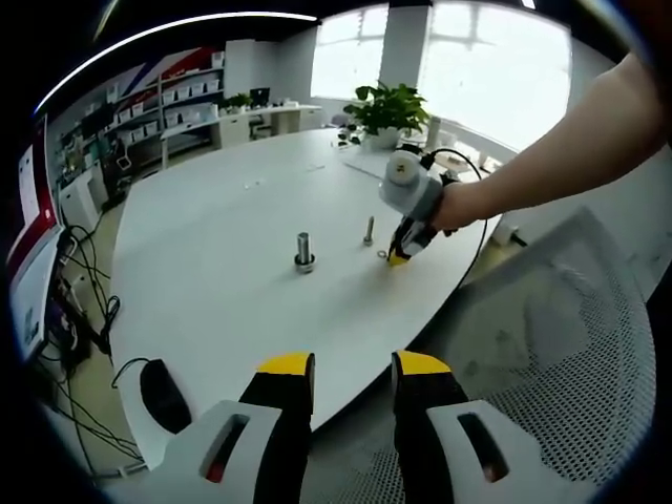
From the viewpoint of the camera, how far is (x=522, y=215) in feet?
6.039

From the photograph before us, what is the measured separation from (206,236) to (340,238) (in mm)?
296

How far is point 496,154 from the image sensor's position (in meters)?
1.940

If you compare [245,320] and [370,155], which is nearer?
[245,320]

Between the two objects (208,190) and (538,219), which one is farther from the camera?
(538,219)

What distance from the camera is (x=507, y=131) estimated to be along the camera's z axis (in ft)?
5.689

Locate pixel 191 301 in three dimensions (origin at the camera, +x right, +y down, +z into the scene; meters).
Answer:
(-0.258, 0.075, 0.292)

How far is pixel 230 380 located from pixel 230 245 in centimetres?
26.9

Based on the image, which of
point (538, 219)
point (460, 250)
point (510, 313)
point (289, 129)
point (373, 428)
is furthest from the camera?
point (289, 129)

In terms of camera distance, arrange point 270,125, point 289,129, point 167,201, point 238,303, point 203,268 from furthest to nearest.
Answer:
point 270,125 > point 289,129 > point 167,201 > point 203,268 > point 238,303

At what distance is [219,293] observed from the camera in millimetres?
315

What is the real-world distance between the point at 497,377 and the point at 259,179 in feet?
2.472

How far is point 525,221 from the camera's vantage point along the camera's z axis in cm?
183.3

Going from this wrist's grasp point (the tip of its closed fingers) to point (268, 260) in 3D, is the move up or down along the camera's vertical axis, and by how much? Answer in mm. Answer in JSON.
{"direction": "up", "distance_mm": 42}

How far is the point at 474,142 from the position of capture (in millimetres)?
2053

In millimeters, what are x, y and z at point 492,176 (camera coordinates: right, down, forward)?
(182, -100, 227)

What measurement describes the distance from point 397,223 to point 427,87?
275.6 centimetres

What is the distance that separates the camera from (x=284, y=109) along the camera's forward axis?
9.565ft

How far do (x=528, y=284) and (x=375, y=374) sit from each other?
250mm

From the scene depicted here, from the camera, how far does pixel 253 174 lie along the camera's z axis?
662 mm

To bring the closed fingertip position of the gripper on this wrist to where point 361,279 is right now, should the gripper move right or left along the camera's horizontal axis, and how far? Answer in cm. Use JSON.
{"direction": "right", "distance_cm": 2.3}

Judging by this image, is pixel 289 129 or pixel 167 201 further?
pixel 289 129

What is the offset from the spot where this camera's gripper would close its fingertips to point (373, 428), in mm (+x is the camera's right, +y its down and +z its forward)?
(31, 155, 81)

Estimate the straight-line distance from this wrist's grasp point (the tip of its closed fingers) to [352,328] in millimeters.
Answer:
184

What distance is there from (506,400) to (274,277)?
0.377 meters

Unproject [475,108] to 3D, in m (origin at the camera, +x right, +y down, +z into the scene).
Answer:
(1.471, -1.724, 1.870)

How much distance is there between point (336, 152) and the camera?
0.884 meters
